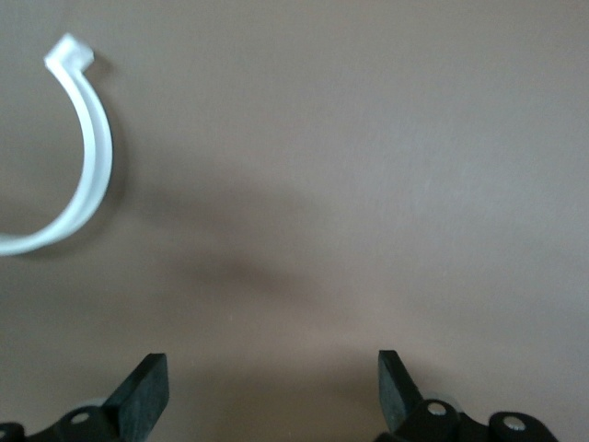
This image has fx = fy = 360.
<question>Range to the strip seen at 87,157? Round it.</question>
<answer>Close to 25 centimeters.</answer>
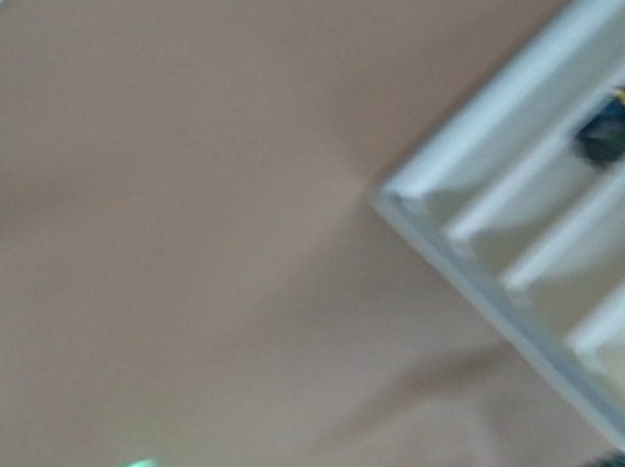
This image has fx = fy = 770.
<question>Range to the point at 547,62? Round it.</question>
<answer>Close to 55 centimeters.</answer>
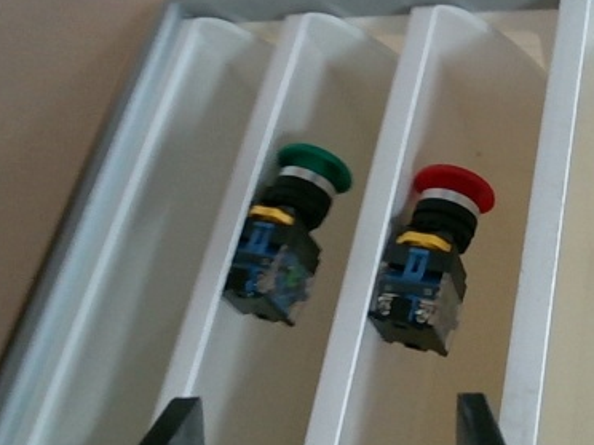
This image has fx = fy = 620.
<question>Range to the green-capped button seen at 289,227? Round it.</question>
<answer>Close to 26 centimeters.</answer>
